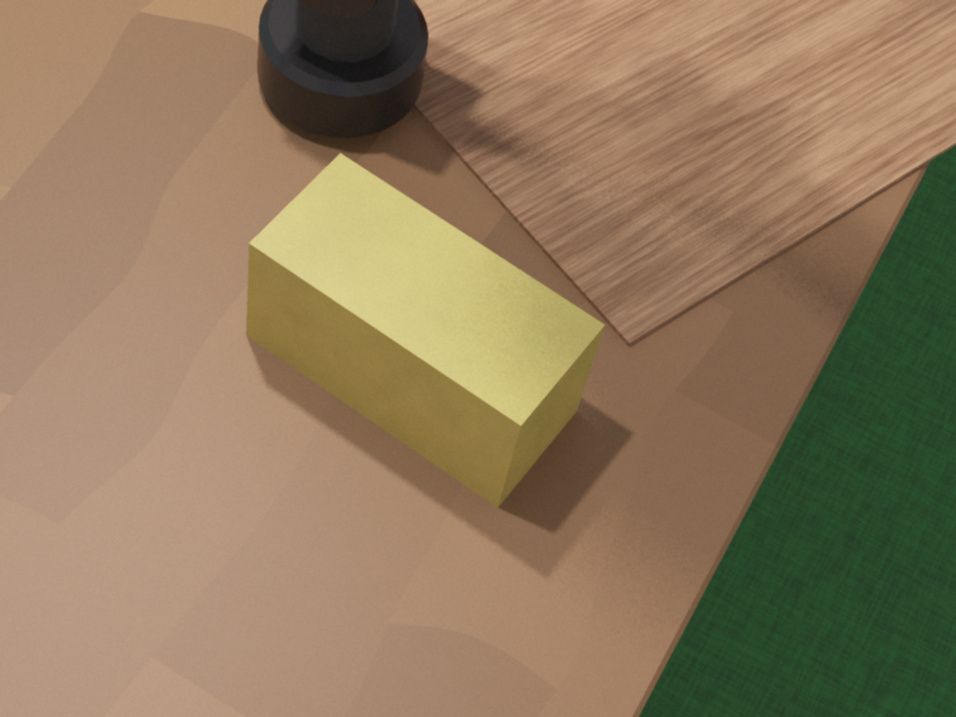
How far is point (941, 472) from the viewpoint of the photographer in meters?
1.498

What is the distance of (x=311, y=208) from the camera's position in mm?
703

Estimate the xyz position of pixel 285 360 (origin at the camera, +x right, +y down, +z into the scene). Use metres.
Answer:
(-0.076, 0.001, 0.738)

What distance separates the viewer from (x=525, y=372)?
0.675 metres

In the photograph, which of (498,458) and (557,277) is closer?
(498,458)

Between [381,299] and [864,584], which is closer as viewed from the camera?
[381,299]

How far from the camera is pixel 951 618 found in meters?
1.430

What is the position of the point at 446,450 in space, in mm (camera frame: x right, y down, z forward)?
(-12, 35, 709)

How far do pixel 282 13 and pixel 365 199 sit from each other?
12.1 cm

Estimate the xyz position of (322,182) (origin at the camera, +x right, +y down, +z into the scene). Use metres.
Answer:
(-0.059, -0.067, 0.710)

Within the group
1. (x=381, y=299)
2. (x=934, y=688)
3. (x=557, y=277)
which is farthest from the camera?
(x=934, y=688)

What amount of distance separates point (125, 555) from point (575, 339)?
0.600 feet

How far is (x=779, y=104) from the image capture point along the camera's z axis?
0.839 metres

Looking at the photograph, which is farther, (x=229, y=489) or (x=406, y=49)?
(x=406, y=49)

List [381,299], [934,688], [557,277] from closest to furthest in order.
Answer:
[381,299] < [557,277] < [934,688]

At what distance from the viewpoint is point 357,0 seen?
0.725 m

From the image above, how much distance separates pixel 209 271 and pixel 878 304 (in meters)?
0.935

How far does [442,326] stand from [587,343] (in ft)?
0.175

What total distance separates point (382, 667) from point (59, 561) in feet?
0.406

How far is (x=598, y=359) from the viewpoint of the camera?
75.8cm

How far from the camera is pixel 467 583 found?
2.289 feet

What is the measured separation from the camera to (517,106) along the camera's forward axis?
82.0 centimetres

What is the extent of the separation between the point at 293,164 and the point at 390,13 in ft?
0.253
